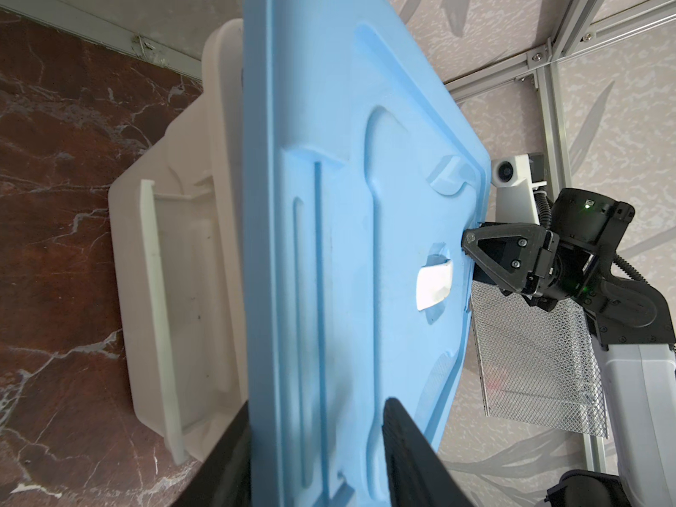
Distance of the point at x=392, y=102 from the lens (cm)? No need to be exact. 12 cm, roughly.
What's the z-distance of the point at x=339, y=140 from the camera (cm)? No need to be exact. It's about 8 cm away.
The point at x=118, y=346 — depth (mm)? 212 mm, roughly.
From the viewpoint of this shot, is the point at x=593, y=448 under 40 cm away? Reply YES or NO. NO
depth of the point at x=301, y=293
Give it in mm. Looks like 77 mm.
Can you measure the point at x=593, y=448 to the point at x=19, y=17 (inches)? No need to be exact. I get 38 in.
